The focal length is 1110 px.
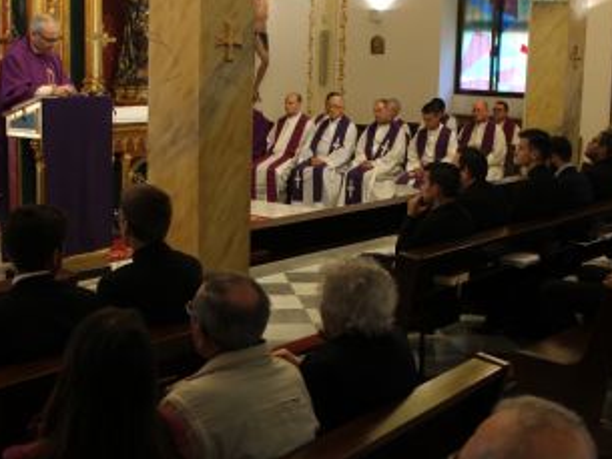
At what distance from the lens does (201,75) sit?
6.31 m

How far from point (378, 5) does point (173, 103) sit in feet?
35.6

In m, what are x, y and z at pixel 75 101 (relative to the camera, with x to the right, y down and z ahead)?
(-1.67, -0.93, 8.19)

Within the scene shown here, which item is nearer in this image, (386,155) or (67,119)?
(67,119)

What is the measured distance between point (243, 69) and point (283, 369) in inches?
150

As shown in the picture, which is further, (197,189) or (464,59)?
(464,59)

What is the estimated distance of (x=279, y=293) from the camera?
8.21 m

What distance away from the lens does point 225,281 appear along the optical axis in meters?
2.97

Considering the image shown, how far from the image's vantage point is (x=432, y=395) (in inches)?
138

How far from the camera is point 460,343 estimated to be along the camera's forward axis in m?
6.97

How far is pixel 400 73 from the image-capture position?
16.7 meters

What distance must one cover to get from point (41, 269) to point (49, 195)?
420 cm

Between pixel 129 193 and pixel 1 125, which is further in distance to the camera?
pixel 1 125

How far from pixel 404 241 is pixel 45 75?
4.60 m

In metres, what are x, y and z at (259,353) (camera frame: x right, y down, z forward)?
(-0.12, 0.33, 2.96)

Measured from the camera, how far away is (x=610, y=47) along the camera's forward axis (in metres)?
15.0

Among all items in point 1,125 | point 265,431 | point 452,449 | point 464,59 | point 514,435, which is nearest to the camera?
point 514,435

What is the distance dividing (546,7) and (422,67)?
672 centimetres

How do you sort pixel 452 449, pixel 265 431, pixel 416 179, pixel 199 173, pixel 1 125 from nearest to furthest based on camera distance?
1. pixel 265 431
2. pixel 452 449
3. pixel 199 173
4. pixel 1 125
5. pixel 416 179

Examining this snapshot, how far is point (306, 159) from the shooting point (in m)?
13.0

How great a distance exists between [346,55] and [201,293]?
48.0 feet

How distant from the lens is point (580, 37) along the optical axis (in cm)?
989

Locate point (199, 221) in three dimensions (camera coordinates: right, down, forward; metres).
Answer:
(-0.61, -0.05, 6.44)
